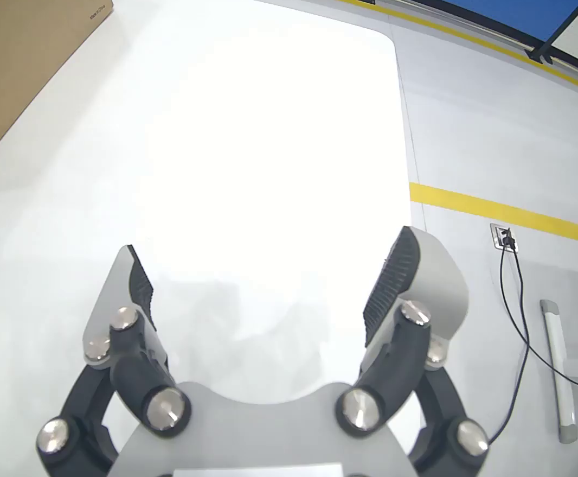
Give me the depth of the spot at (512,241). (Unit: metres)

Close to 1.106 m.

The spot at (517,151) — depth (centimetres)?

Around 139.7 cm.

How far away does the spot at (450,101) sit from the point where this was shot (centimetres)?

The depth is 144.8 cm.

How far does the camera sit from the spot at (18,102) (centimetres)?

Approximately 20.8 cm.

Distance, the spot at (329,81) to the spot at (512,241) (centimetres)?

Estimated: 120.7 cm.

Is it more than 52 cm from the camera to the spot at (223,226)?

No.

